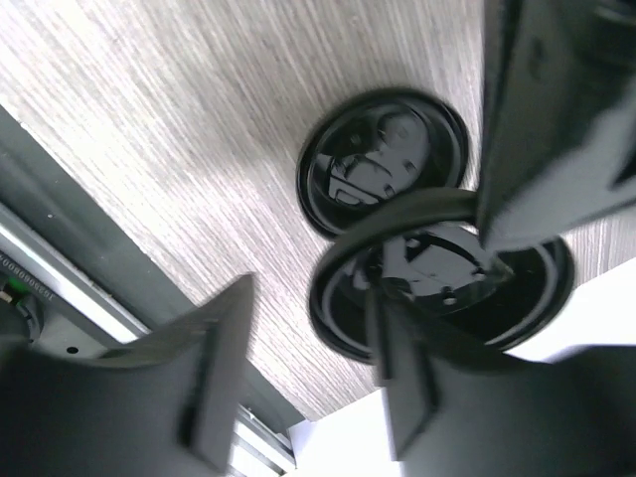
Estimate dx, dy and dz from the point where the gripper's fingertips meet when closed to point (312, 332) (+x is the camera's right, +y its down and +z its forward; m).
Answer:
(-0.002, 0.051, 0.137)

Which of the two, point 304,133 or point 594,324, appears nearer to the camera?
point 304,133

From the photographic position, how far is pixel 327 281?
0.131 metres

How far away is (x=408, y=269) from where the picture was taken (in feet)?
0.464

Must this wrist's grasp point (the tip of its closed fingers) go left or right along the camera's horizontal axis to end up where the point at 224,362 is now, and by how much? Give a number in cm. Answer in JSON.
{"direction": "left", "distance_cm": 2.1}

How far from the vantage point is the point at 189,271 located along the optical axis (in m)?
0.228

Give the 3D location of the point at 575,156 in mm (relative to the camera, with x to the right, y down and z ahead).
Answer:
(44, -14, 67)

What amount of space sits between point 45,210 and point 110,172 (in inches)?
2.04

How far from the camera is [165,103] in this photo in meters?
0.174

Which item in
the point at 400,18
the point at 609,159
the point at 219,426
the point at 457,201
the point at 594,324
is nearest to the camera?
the point at 609,159

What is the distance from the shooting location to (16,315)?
0.189 metres

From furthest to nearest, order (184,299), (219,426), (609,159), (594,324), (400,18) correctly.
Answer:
(594,324), (184,299), (400,18), (219,426), (609,159)

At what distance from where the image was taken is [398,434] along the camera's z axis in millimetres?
97

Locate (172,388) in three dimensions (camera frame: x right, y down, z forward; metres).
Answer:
(-0.025, 0.025, 0.065)

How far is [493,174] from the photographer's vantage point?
0.282ft

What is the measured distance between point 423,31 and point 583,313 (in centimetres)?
31.4

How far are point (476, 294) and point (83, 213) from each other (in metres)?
0.198

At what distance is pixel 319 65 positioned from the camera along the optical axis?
0.183 metres

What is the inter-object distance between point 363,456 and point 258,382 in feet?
0.474

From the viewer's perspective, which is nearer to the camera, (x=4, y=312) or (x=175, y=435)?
(x=175, y=435)

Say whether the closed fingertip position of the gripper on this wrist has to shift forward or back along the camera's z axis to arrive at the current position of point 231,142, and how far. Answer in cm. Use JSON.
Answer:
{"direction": "forward", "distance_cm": 4.3}

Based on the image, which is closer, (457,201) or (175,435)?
(175,435)

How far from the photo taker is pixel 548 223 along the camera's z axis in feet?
0.303

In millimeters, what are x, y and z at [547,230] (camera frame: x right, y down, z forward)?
(57, -2, 96)

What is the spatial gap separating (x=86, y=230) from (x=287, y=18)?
0.154 m

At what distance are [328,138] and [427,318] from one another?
121 mm

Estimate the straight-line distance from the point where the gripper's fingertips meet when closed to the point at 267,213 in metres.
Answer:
0.082
